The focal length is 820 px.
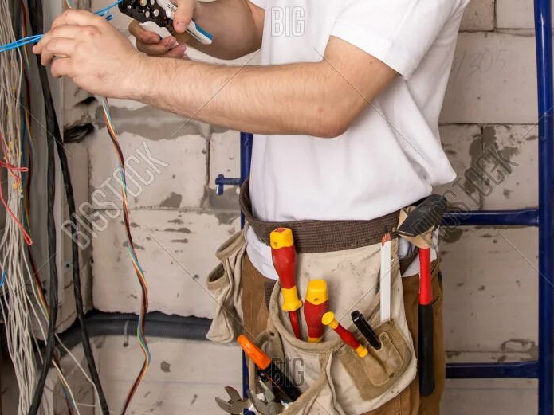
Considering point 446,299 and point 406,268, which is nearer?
point 406,268

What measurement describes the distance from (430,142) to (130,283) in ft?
3.50

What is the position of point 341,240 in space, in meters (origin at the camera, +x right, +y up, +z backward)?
(0.11, -0.06, -1.44)

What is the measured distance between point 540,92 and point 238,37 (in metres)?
0.65

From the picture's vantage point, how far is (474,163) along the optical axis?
2.01m

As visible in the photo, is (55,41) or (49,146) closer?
(55,41)

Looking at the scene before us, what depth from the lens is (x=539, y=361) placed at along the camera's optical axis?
1.81 metres

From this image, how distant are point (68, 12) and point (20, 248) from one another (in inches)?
25.5

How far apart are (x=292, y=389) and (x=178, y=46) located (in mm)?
651

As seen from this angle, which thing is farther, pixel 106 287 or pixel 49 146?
pixel 106 287

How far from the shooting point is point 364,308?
1447 mm

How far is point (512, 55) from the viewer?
1.96m

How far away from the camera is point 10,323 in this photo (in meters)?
1.79

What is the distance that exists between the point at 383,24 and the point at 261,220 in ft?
1.57

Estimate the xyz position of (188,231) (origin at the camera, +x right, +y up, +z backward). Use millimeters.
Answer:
(-223, -58, -2142)

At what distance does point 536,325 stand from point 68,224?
1.20 metres

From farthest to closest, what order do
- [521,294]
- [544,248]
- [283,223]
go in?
[521,294] > [544,248] > [283,223]

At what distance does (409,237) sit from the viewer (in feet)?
4.64

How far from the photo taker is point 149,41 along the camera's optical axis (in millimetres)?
1523

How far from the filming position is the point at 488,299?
2079 mm

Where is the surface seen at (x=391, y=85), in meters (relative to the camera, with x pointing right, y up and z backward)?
(0.20, 0.21, -1.38)

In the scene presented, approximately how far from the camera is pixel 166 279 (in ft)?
7.15

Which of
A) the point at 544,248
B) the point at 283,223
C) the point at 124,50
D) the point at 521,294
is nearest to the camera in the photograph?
the point at 124,50
